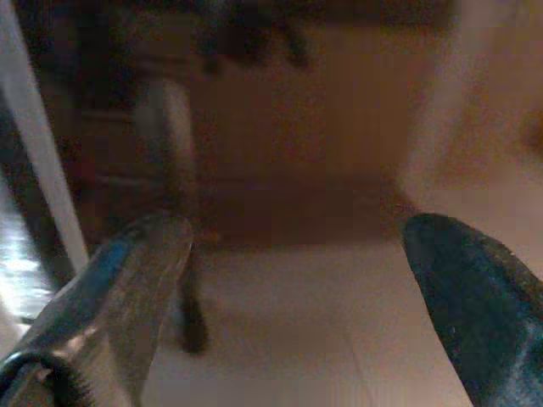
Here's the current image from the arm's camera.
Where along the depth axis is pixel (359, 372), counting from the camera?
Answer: Looks like 78.2 cm.
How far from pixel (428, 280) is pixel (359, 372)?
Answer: Roughly 80.7 cm.
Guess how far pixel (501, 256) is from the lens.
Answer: That's 7.0 cm.
